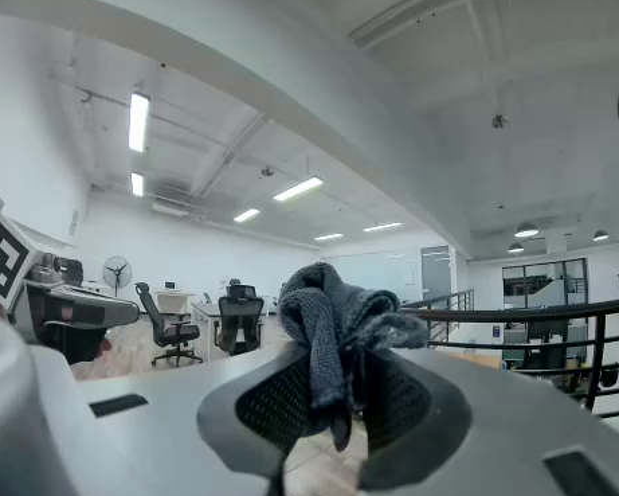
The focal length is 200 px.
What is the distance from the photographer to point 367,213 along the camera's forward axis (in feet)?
19.42

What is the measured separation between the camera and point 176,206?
500.5 cm

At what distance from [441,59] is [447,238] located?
315.0 centimetres

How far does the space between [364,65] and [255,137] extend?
2.10 meters

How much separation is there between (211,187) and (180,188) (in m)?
1.16

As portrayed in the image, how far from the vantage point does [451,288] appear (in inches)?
176.66

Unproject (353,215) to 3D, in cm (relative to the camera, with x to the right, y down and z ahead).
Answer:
(140.0, -102.7, 627.9)

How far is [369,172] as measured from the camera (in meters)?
1.60

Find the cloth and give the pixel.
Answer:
(330, 325)

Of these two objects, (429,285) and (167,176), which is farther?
(429,285)

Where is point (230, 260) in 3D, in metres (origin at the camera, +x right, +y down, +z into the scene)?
(-2.418, 0.377, 6.120)

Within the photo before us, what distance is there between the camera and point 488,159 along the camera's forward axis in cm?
253.6

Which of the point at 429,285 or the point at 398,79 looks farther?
the point at 429,285

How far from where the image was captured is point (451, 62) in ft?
4.38

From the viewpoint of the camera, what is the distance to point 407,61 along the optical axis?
1.45 metres

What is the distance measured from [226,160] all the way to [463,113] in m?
3.92

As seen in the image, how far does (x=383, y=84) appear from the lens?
5.844 ft

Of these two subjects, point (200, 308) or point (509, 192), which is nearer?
point (200, 308)
